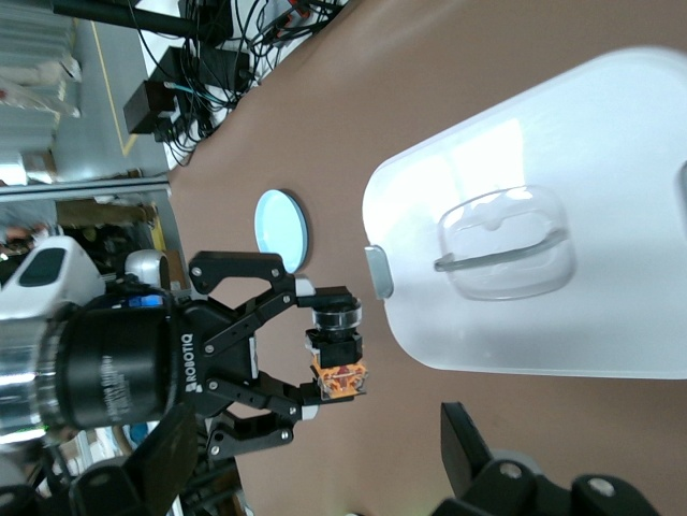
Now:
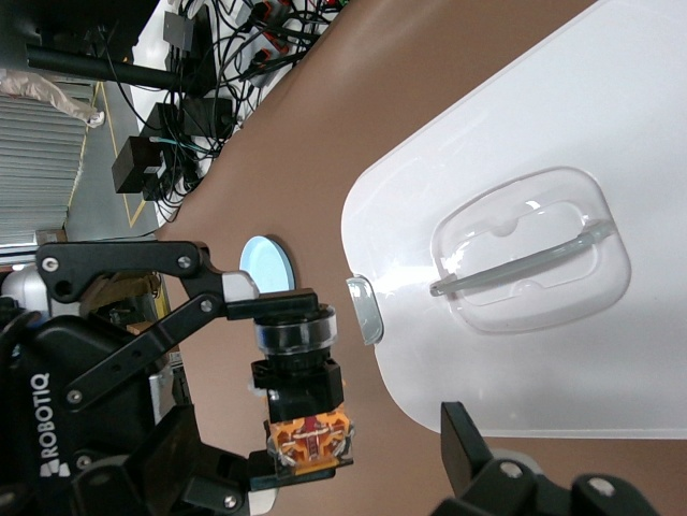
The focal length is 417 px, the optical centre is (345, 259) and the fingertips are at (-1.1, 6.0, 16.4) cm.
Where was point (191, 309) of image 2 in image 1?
[277, 301]
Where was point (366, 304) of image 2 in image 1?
[380, 269]
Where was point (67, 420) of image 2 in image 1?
[201, 361]
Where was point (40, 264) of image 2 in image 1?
[190, 271]
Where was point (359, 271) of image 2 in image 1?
[376, 242]
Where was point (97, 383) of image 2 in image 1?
[222, 341]
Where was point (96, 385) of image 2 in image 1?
[222, 342]
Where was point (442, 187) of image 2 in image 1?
[448, 186]
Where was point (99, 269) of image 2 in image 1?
[224, 275]
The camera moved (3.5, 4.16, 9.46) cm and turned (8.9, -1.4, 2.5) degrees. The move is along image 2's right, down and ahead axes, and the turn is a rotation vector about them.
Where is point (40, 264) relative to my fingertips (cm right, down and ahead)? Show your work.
Same point in image 1: (190, 271)
Lens distortion: small
Without the rotation = (190, 271) rotated by (-8.9, 1.4, -2.5) degrees = (201, 343)
Disparity in x = 201 - 40 = 161 px
Pixels from centre = 201 - 345 = -144 px
Depth = (focal length * move right - pixels from centre * move ahead) / disparity = (417 * 3.5 - (-144) * 9.46) / 161 = (1459.5 - (-1362.24)) / 161 = 2821.74 / 161 = 17.5 cm
Right of the camera: about -13.0 cm
Down from the camera: about 0.2 cm
From the fingertips = (right, down, depth) - fingertips = (-13.0, 0.2, 17.5) - (-1.1, 6.0, 16.4) = (-11.9, -5.8, 1.1) cm
Would closing now pinch that exact spot? no
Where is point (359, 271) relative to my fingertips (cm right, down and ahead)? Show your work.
Same point in image 1: (376, 242)
Lens distortion: small
Without the rotation = (376, 242) rotated by (-8.9, 1.4, -2.5) degrees = (387, 305)
Disparity in y = 305 - 271 = 34 px
Pixels from centre = 305 - 259 = 46 px
Depth = (focal length * move down - pixels from centre * move ahead) / disparity = (417 * 4.16 - 46 * 9.46) / 34 = (1734.72 - 435.16) / 34 = 1299.56 / 34 = 38.2 cm
Right of the camera = (x - centre x) * depth / focal length = (359 - 345) * 38.2 / 417 = 1.3 cm
Down from the camera = (y - centre y) * depth / focal length = (271 - 259) * 38.2 / 417 = 1.1 cm
From the fingertips = (right, down, depth) - fingertips = (1.3, 1.1, 38.2) - (-1.1, 6.0, 16.4) = (2.4, -4.9, 21.8) cm
Would closing now pinch that exact spot? no
